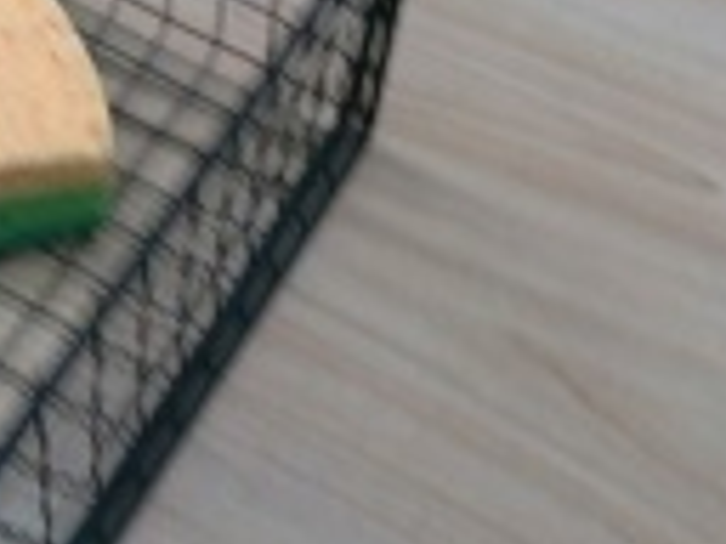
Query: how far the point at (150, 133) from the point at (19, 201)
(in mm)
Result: The distance is about 45 mm.
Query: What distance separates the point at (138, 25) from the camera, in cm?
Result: Somewhere near 27.5 cm.
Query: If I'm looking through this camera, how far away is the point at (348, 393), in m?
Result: Approximately 0.229 m.
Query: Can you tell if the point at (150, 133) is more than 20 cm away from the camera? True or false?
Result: true
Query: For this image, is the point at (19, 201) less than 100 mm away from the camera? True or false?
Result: false
